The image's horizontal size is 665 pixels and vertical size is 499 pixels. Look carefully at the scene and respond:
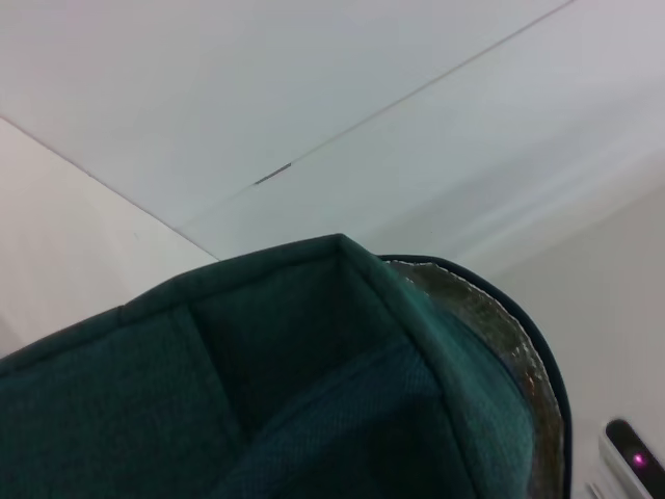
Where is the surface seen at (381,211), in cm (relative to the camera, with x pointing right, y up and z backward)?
(7.7, 5.7, -87.9)

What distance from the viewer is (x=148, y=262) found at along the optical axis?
56.5 centimetres

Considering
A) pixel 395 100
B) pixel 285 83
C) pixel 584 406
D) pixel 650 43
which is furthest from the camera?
pixel 584 406

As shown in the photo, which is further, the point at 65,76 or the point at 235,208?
the point at 235,208

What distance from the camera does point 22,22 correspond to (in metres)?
0.376

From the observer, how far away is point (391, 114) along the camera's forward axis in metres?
0.659

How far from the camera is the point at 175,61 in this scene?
0.458 meters

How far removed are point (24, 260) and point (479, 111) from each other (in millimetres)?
539

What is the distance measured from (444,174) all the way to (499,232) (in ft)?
1.392

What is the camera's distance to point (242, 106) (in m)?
0.537

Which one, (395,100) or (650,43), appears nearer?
(395,100)

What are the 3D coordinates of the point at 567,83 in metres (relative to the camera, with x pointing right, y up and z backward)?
(0.295, 0.206, -0.781)

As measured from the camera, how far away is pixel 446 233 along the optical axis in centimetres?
109.8

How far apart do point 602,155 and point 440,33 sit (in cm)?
64.4

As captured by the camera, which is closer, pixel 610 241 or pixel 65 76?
pixel 65 76

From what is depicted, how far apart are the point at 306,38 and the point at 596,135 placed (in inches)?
26.09

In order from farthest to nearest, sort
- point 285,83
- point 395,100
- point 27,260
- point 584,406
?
point 584,406
point 395,100
point 285,83
point 27,260

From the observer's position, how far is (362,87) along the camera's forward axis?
1.935 feet

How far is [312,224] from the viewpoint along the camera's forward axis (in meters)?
0.816

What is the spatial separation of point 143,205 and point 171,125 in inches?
4.58

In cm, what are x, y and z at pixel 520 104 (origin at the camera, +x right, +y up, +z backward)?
(23.5, 17.9, -77.3)

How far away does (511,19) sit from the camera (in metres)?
0.602

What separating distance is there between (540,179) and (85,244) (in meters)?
0.812
